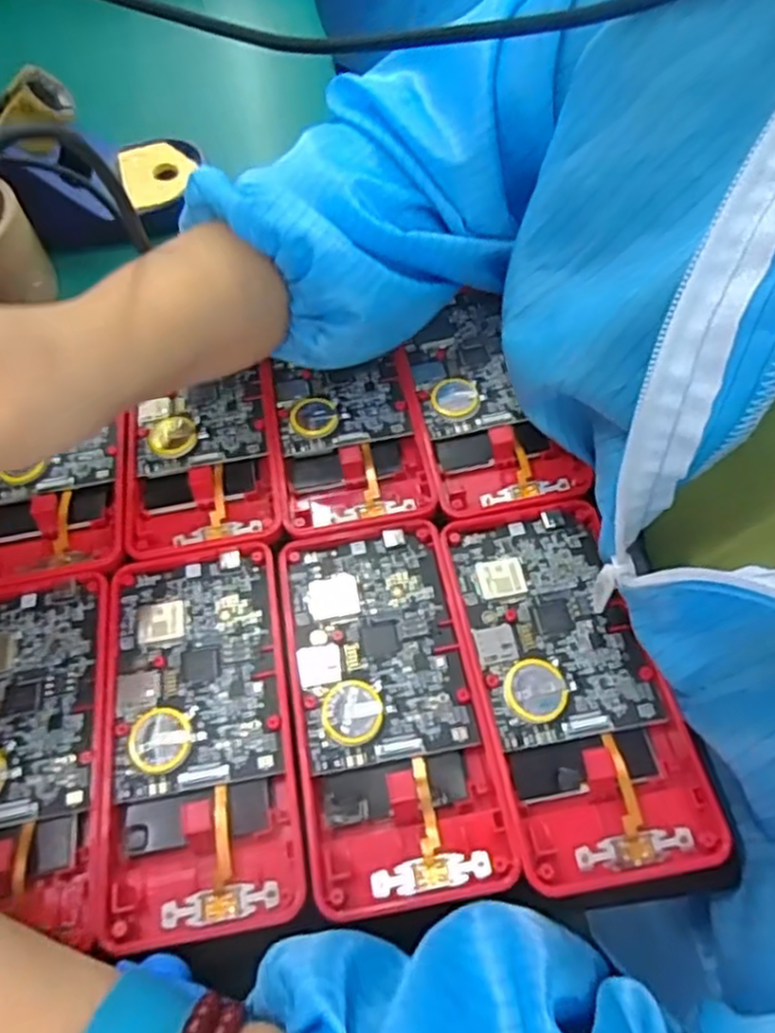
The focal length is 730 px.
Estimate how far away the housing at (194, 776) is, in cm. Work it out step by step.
Opposite edges: (179, 558), (202, 943)
Real size ≈ 13.0 cm
Apparent size = sqrt((202 - 179)^2 + (943 - 558)^2) = 386 px
Distance = focal length * real size / apparent size = 730 * 13.0 / 386 = 24.6 cm
